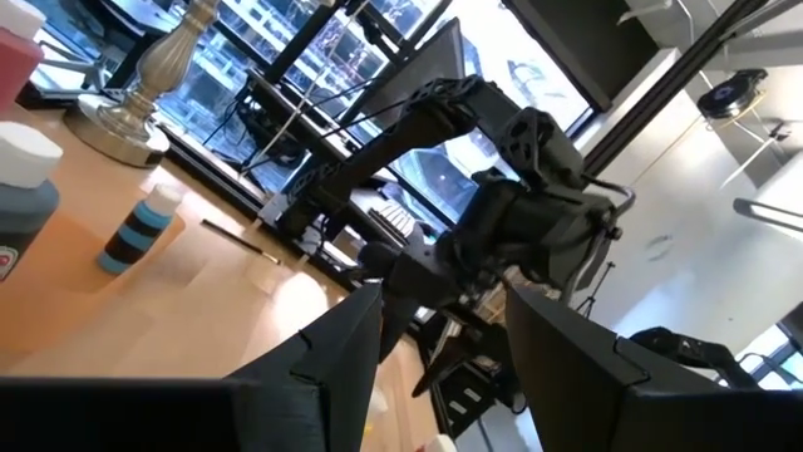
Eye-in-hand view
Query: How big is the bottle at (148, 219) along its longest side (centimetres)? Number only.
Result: 11
